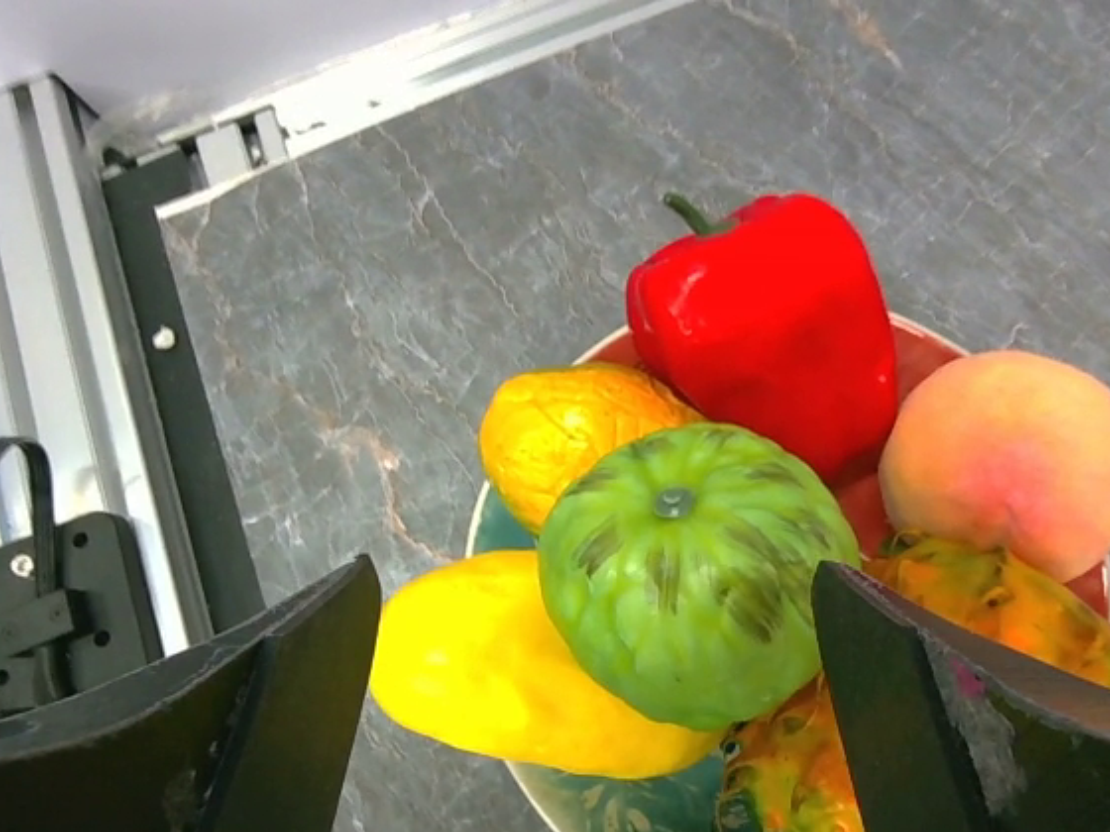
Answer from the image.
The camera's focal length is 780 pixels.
> What distance is the green fruit at pixel (680, 553) from the camera at, in centimetres? A rough figure will do.
16 centimeters
> For this photo, is the plate or the red pepper closer to the camera?
the red pepper
> Determine the physical width of the green fruit at pixel (680, 553). Report lengths in centimetres. A rough figure will do.
7 centimeters
